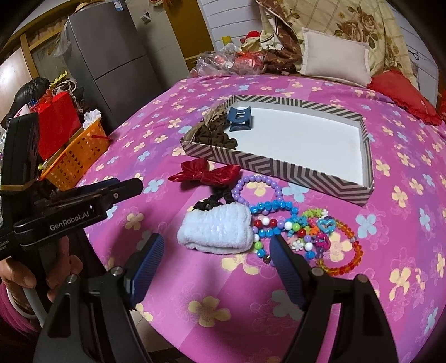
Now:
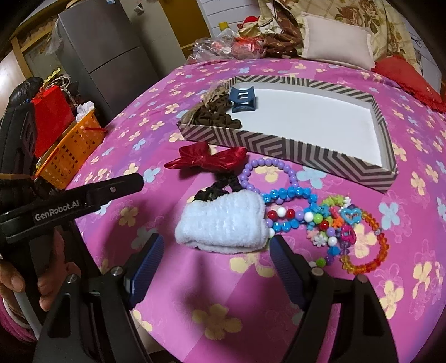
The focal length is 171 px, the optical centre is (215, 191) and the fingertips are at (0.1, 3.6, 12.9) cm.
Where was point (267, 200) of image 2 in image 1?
[255, 211]
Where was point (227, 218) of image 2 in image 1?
[220, 224]
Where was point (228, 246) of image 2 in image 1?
[220, 247]
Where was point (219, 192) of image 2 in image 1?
[214, 203]
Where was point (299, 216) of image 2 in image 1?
[280, 225]
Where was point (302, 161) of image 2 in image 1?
[288, 178]
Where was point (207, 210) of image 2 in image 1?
[204, 218]
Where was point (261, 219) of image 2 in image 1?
[247, 226]
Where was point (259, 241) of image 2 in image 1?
[245, 244]
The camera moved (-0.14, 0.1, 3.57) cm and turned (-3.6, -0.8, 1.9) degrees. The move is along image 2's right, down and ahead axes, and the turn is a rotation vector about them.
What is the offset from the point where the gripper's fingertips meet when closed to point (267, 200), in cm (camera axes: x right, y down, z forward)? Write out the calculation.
Match in image 1: (255, 211)
Lens distortion: small
Corrected for the turn = (255, 211) rotated by (3.6, 0.8, -1.9) degrees = (258, 199)
Disparity in x = 258 − 267 = -9 px, too small to triangulate
Depth ≈ 16.7 cm
Right of the camera ≈ 5.3 cm
Down from the camera ≈ 0.9 cm
Offset = (right, down, depth) − fingertips = (5.3, 0.9, 16.7) − (0.1, 3.6, 12.9) = (5.2, -2.7, 3.8) cm
Between the fingers? no
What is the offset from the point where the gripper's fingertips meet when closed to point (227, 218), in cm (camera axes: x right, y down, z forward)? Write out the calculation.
Match in image 1: (220, 224)
Lens distortion: small
Corrected for the turn = (220, 224) rotated by (3.6, 0.8, -1.9) degrees = (223, 213)
Disparity in y = 213 − 218 = -5 px, too small to triangulate
Depth ≈ 13.7 cm
Right of the camera = (x − centre x) × depth ÷ focal length = (227 − 215) × 13.7 ÷ 171 = 1.0 cm
Down from the camera = (y − centre y) × depth ÷ focal length = (218 − 191) × 13.7 ÷ 171 = 2.2 cm
Offset = (right, down, depth) − fingertips = (1.0, 2.2, 13.7) − (0.1, 3.6, 12.9) = (0.9, -1.4, 0.8) cm
Between the fingers? maybe
